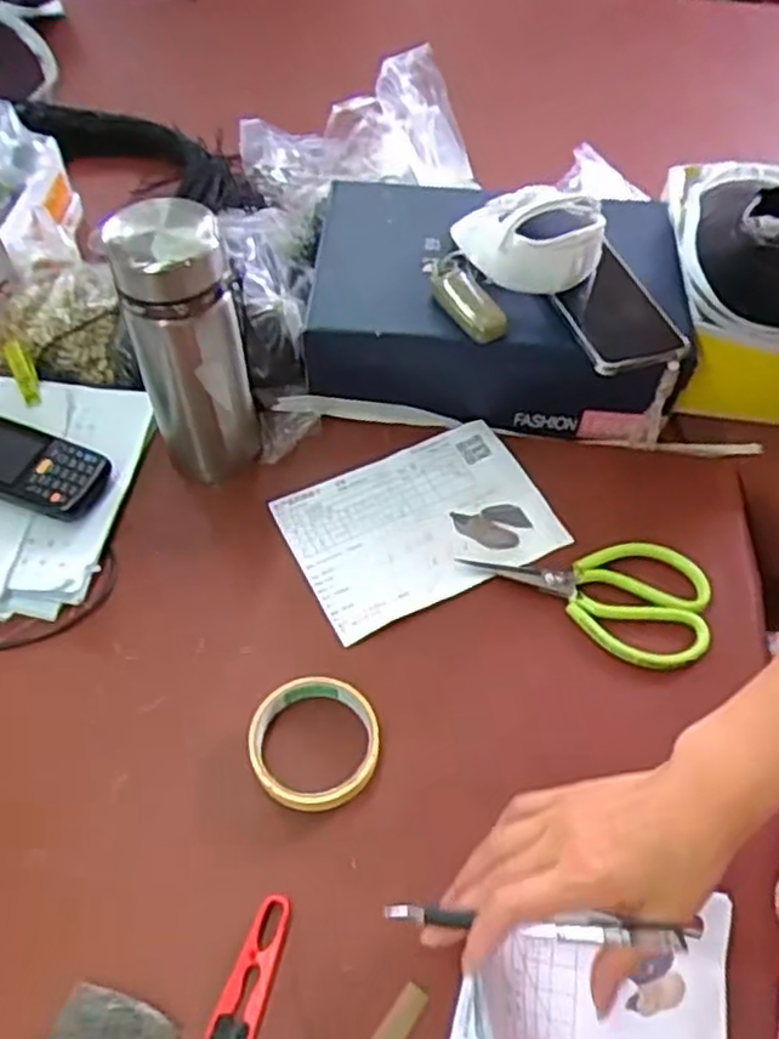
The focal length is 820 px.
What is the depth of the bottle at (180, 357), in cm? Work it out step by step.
Edge pixels: (147, 198), (231, 475)
Real size parallel to the image plane ≈ 22.8 cm
Apparent size = √((231 − 147)² + (475 − 198)²) = 289 px
Depth = focal length × real size ÷ apparent size = 820 × 22.8 ÷ 289 = 64.7 cm
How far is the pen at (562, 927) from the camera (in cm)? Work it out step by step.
Edge pixels: (382, 914), (698, 937)
Real size parallel to the image plane ≈ 17.1 cm
Apparent size = √((698 − 382)² + (937 − 914)²) = 317 px
Depth = focal length × real size ÷ apparent size = 820 × 17.1 ÷ 317 = 44.2 cm
